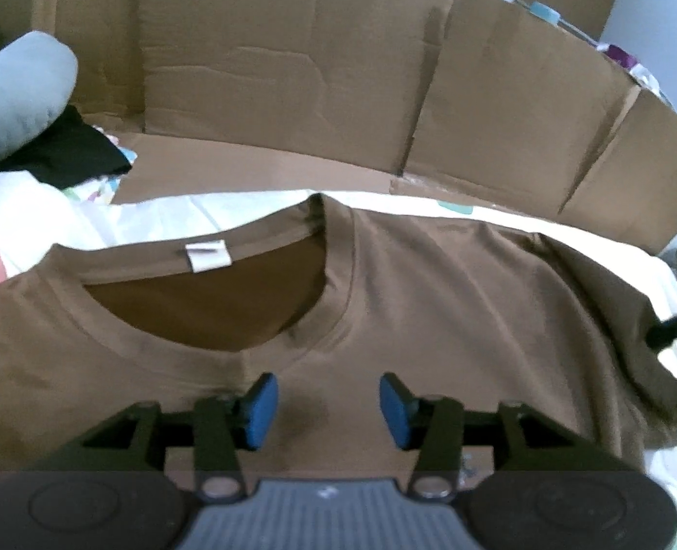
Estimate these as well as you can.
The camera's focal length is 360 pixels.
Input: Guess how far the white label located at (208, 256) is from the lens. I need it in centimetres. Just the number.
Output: 20.6
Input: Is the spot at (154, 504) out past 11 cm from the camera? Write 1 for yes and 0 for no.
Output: 0
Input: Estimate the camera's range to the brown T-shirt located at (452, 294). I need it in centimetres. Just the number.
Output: 22.5
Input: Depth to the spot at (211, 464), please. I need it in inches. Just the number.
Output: 2.4
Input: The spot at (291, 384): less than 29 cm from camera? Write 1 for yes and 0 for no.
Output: 1
